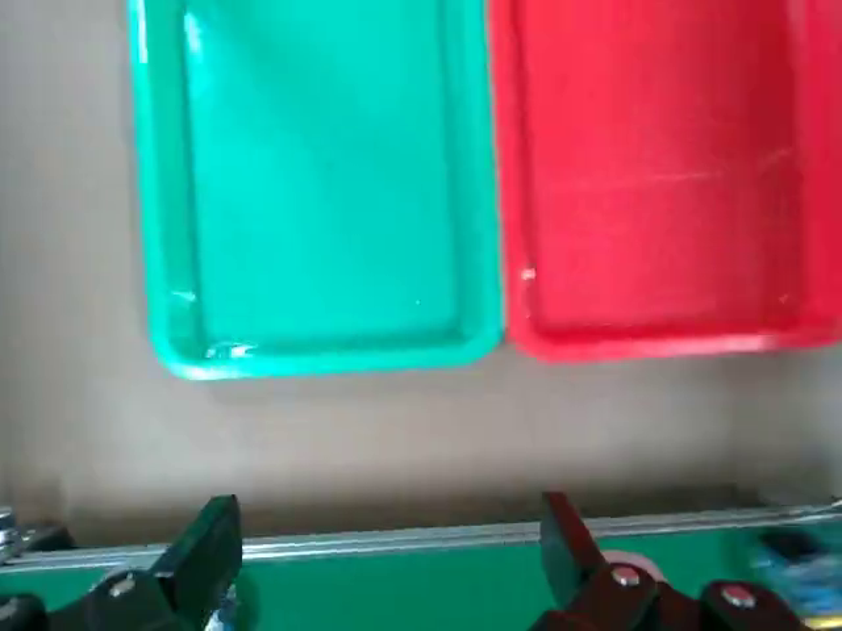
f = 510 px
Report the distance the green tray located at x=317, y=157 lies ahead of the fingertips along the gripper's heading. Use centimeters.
approx. 26.3cm
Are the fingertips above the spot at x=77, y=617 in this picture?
yes
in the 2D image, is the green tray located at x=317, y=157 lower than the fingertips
no
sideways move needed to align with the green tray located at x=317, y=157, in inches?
3.0in to the left
